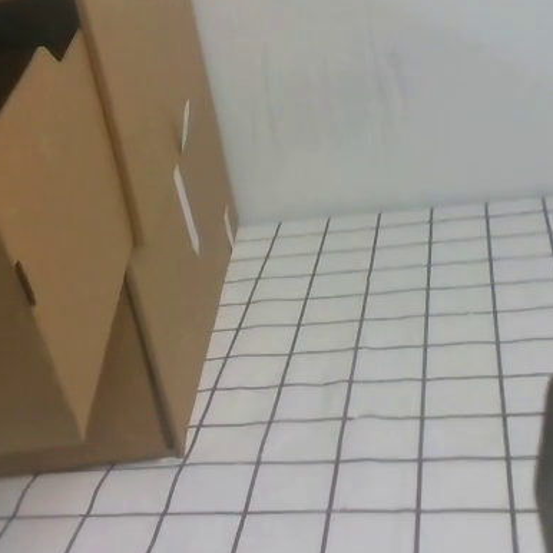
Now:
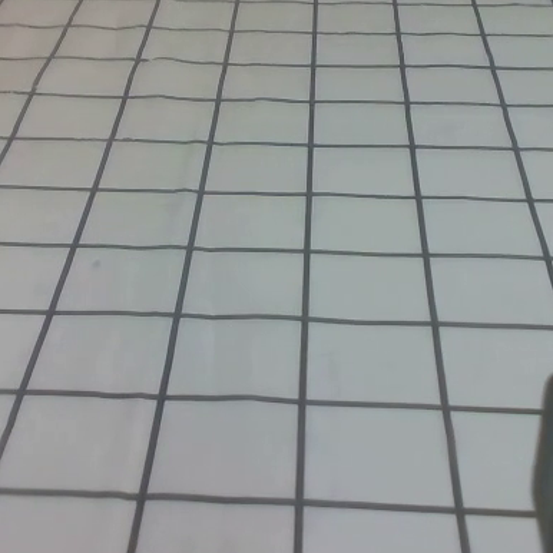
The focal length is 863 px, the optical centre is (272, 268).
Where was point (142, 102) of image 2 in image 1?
[352, 467]
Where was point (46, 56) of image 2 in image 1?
[266, 420]
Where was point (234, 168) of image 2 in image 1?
[441, 540]
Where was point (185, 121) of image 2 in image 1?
[392, 486]
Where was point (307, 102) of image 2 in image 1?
[502, 458]
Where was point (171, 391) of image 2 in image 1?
out of view
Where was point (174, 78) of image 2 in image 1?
[377, 437]
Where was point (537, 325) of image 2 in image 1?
out of view
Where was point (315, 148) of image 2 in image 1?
[517, 513]
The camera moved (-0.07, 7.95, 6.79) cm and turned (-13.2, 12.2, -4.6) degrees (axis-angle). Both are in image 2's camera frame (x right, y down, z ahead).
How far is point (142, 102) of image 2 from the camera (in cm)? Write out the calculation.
Same point in image 1: (352, 467)
Lens distortion: small
Without the rotation = (352, 467) rotated by (13.2, -12.2, 4.6) degrees = (159, 263)
Shift in y = 263 - 102 = 161 px
Pixels from centre = 263 - 268 = -5 px
Depth = (focal length * move down - pixels from centre * move ahead) / shift = (863 * 7.95 - (-5) * 6.79) / 161 = (6860.85 - (-33.95)) / 161 = 6894.8 / 161 = 42.8 cm
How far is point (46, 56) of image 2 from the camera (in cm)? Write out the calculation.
Same point in image 1: (266, 420)
Lens distortion: small
Without the rotation = (266, 420) rotated by (13.2, -12.2, 4.6) degrees = (75, 212)
Shift in y = 212 - 56 = 156 px
Pixels from centre = 212 - 268 = -56 px
Depth = (focal length * move down - pixels from centre * move ahead) / shift = (863 * 7.95 - (-56) * 6.79) / 156 = (6860.85 - (-380.24)) / 156 = 7241.09 / 156 = 46.4 cm
